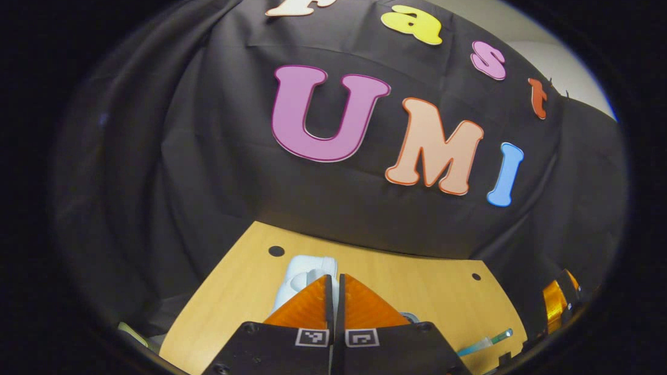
Prompt: How far away from the viewer does the surface at (368,188) sit? No need to be exact. Spell it out.
Response: five hundred eighty-eight millimetres

Prompt: Is the distance from the camera to the surface at (188,272) greater than the distance to the surface at (306,68)?
Response: yep

Prompt: What's the z-distance of the surface at (282,328) from the camera? No need to be exact. Spell it out.
Response: sixty-three millimetres

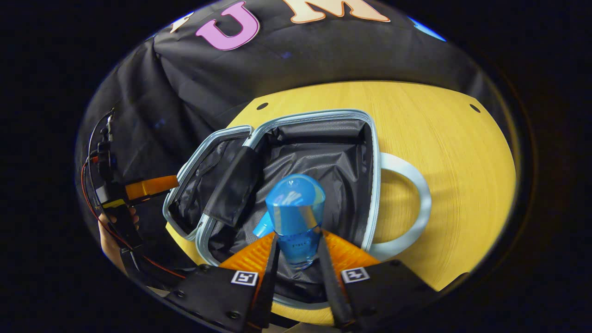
Prompt: How far away from the viewer does the surface at (212,154) sit? No need to be exact. Spell it out.
Response: three hundred ninety-two millimetres

Prompt: Is the distance from the camera to the surface at (401,137) greater than the distance to the surface at (214,102)?
Response: nope

Prompt: What's the z-distance of the surface at (340,146) from the camera? No need to be exact. Spell it out.
Response: two hundred eighty-two millimetres

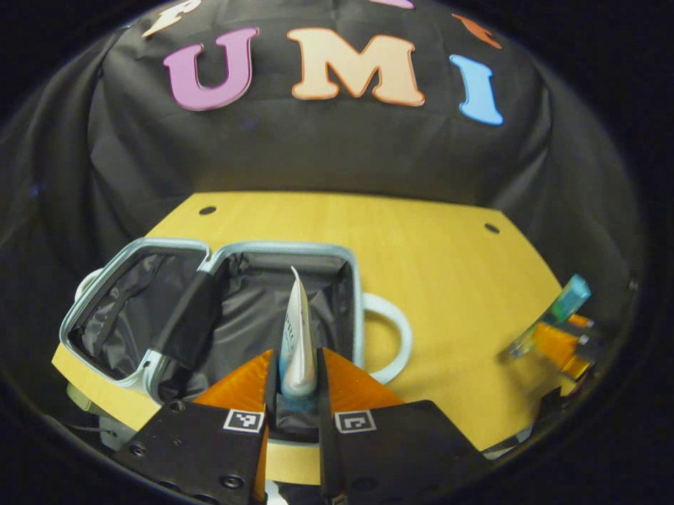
Prompt: How far away from the viewer does the surface at (344,294) sit? No need to be exact. Spell it out.
Response: three hundred twenty-one millimetres

Prompt: Is the distance from the camera to the surface at (291,112) greater than the distance to the surface at (420,347)?
Response: yep

Prompt: What's the z-distance of the surface at (141,332) from the camera? No need to be exact. Spell it out.
Response: two hundred twenty-two millimetres

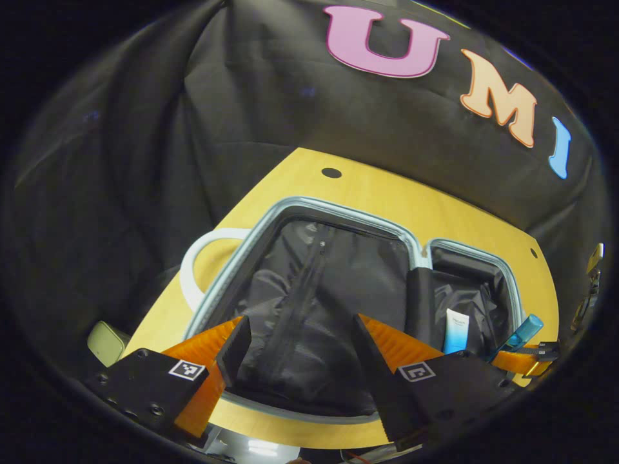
Prompt: How far away from the viewer does the surface at (276,154) sit? No need to be exact. Spell it out.
Response: six hundred forty-two millimetres

Prompt: Is the distance from the camera to the surface at (182,168) greater than the distance to the surface at (458,180)?
Response: yep

Prompt: What's the z-distance of the surface at (390,259) from the camera? No need to be exact. Spell it out.
Response: two hundred seventy-four millimetres

